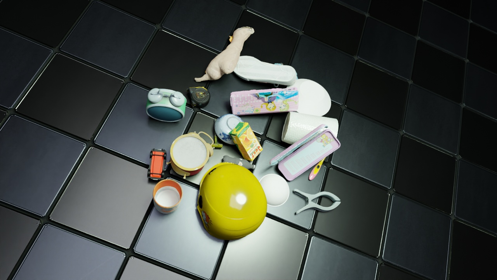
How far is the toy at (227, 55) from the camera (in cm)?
128.4
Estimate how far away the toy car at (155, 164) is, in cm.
109.4
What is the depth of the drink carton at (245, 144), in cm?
116.1
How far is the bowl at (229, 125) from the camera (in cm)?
118.6
